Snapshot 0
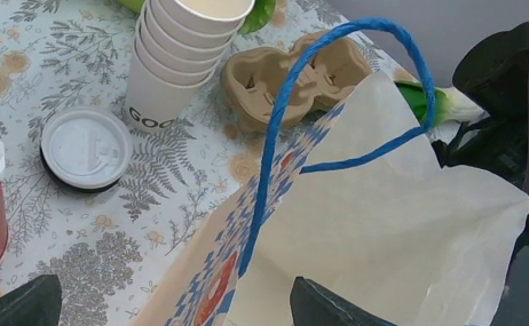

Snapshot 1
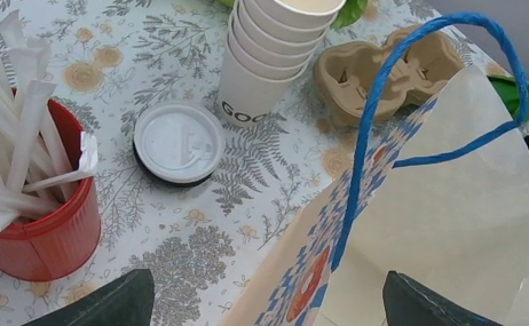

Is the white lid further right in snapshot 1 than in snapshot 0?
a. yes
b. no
a.
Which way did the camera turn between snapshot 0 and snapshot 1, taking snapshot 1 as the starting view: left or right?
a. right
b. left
a.
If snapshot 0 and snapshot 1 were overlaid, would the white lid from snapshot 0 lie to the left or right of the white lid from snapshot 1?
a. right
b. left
b.
